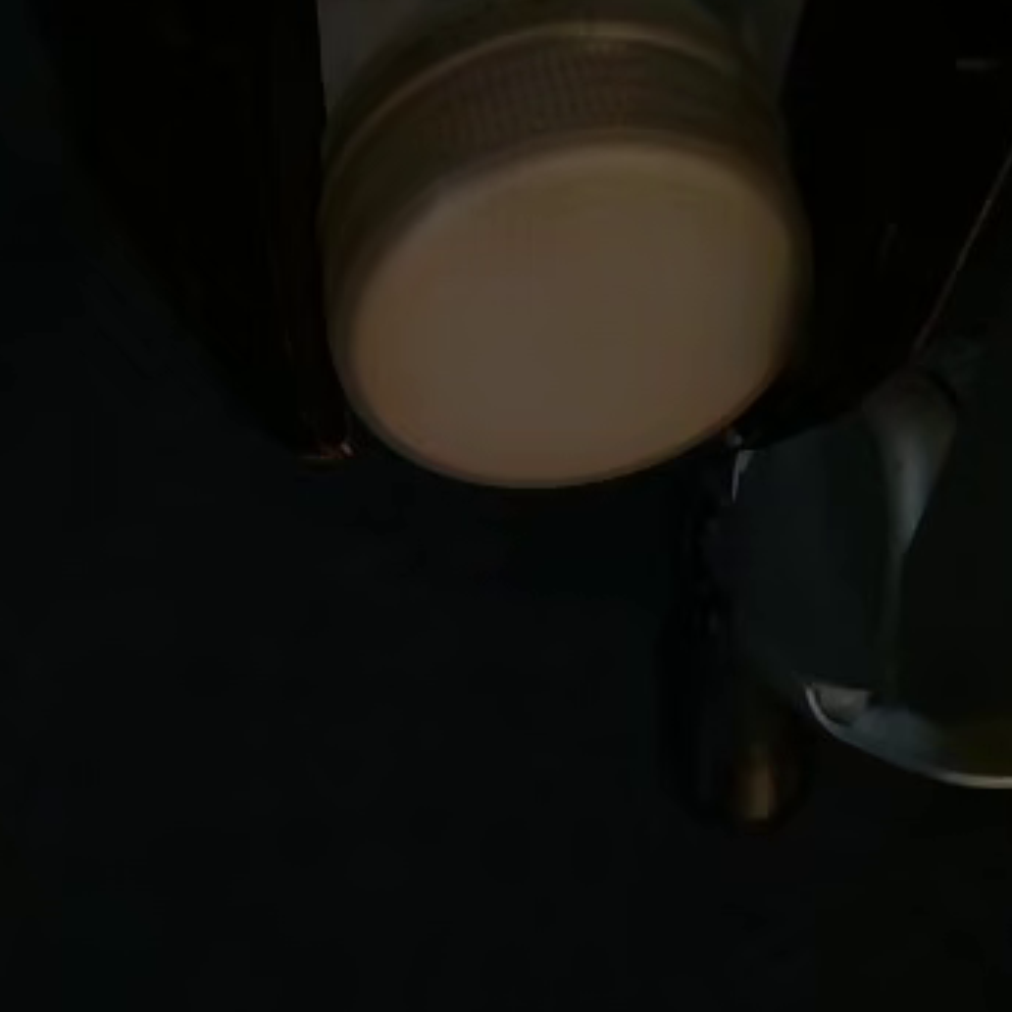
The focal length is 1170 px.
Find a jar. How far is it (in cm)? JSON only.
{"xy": [566, 245], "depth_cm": 7.4}
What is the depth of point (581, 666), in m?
0.59
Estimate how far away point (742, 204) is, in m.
0.07
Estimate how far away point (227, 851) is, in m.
0.58
